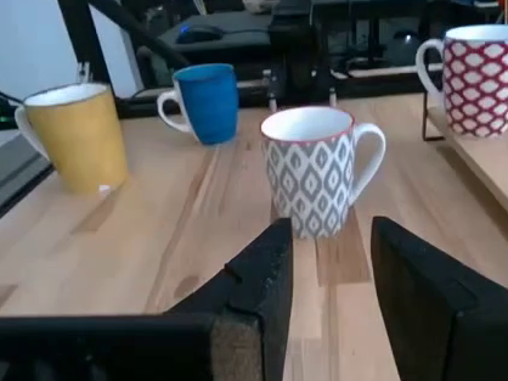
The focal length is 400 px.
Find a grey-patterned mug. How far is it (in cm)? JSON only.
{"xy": [308, 173], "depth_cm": 32.6}
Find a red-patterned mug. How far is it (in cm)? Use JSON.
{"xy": [486, 50], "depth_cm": 37.5}
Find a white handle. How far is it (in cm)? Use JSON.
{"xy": [365, 128], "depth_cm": 35.6}
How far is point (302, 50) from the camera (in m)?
0.672
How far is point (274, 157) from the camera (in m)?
0.331
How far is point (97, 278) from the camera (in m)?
0.347
